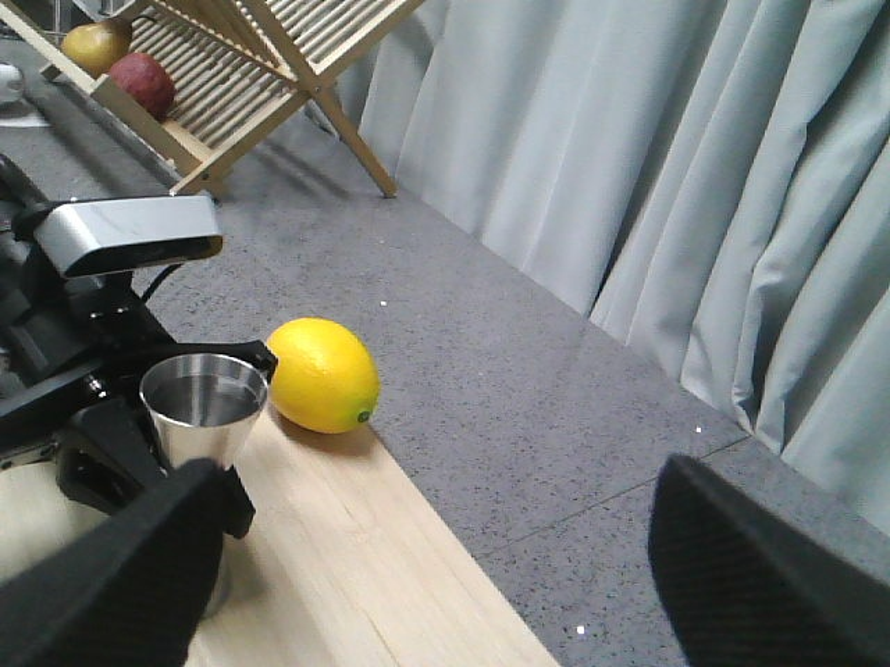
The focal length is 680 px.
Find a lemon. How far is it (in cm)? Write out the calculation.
Pixel: (326, 382)
Opposite edges: (321, 319), (326, 433)
Apparent span = sqrt((326 - 321)^2 + (433 - 319)^2) = 114 px
Physical span: about 7.1 cm
Distance from the camera = focal length * physical span / apparent span = 680 * 7.1 / 114 = 42.4 cm
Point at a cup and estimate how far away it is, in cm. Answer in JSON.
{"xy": [205, 399], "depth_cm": 25.6}
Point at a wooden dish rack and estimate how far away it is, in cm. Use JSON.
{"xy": [245, 61], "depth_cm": 81.0}
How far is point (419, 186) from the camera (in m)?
0.922
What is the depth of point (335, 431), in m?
0.412
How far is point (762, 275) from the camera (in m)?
0.556
